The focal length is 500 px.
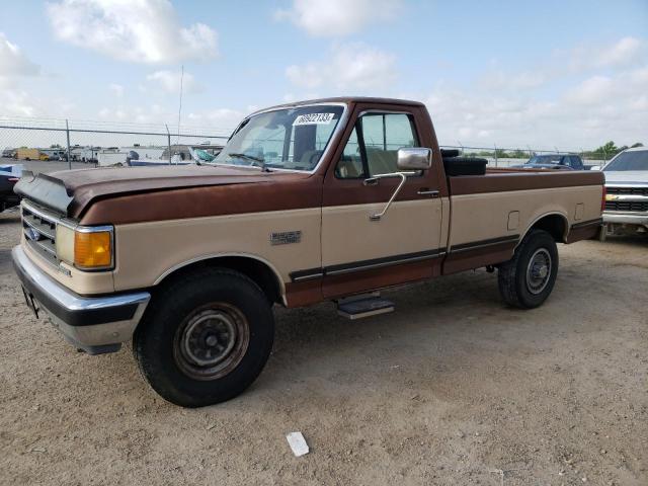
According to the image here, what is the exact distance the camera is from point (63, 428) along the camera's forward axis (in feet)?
9.97

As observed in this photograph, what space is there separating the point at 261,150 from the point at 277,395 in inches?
79.8

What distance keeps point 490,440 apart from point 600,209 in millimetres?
4308

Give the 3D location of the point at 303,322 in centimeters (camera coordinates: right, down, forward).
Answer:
(-21, 79, 496)

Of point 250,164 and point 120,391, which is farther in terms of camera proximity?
point 250,164

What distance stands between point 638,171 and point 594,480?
8.46 metres

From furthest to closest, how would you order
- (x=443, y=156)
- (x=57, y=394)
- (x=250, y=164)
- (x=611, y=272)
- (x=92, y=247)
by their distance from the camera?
1. (x=611, y=272)
2. (x=443, y=156)
3. (x=250, y=164)
4. (x=57, y=394)
5. (x=92, y=247)

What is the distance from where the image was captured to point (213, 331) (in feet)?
10.7

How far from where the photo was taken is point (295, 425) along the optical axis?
123 inches

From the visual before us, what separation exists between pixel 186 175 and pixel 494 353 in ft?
9.45

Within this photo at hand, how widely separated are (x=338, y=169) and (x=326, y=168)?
121mm

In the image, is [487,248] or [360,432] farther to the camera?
[487,248]

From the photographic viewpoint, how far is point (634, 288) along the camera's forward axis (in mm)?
6316

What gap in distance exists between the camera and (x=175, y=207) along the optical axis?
2957 millimetres

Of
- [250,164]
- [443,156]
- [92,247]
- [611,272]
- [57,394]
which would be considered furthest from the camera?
[611,272]

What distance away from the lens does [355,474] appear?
2676 mm

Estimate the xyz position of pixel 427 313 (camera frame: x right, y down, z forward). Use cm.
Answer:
(110, 75, 532)

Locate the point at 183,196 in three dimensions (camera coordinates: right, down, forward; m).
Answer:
(-0.84, -0.28, 3.00)

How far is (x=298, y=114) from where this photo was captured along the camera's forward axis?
424 cm

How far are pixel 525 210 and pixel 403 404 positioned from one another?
273cm

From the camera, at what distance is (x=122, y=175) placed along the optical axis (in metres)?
3.35

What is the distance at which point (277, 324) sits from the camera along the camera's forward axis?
4883 mm

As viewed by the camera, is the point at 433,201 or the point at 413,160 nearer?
the point at 413,160
